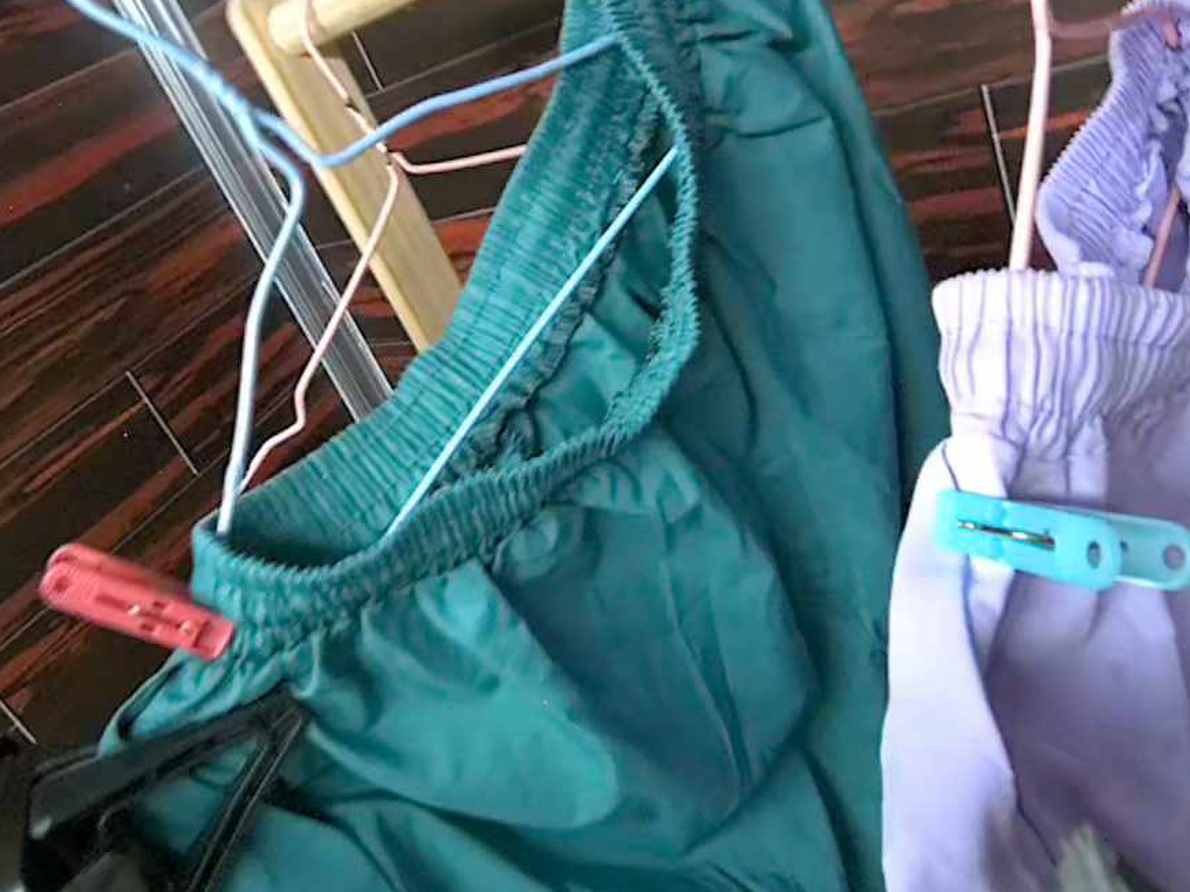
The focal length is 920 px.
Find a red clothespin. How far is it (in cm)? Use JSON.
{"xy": [100, 589], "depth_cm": 27.9}
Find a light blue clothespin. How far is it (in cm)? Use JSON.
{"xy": [1089, 548], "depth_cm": 17.9}
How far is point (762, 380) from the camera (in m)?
0.37
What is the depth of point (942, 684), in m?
0.20
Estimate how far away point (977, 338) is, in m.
0.23
